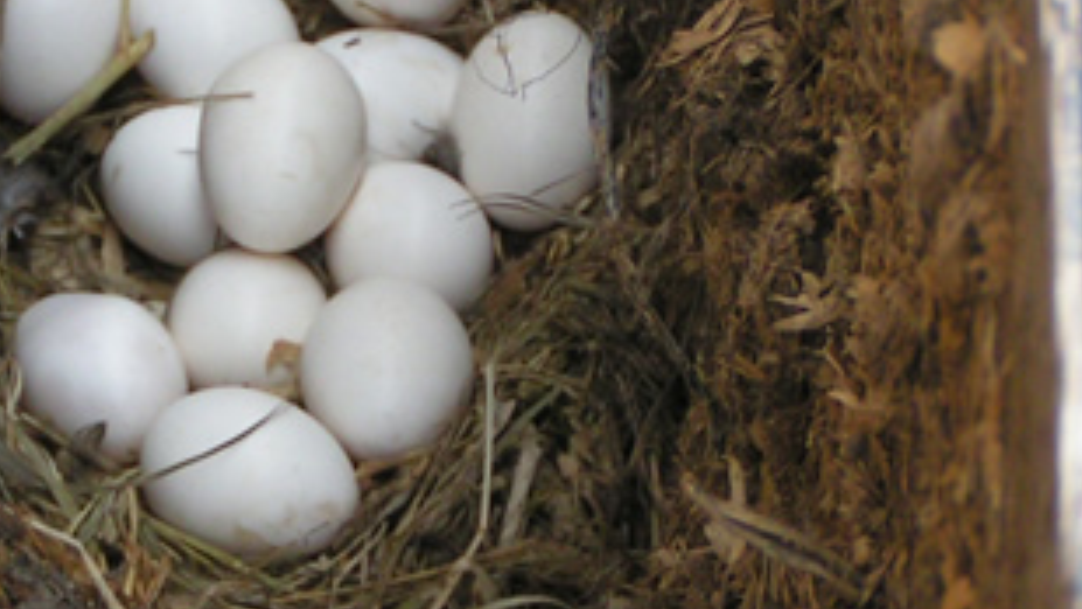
For this image, determine the depth of the surface at (562,180). Tell me briefly.
Answer: About 27.7 centimeters.
For this image, determine the depth of the surface at (607,428). Tell me briefly.
Answer: About 26.0 centimeters.
For this image, determine the depth of the white egg at (250,474). Tell me briefly.
Answer: About 26.2 centimeters.
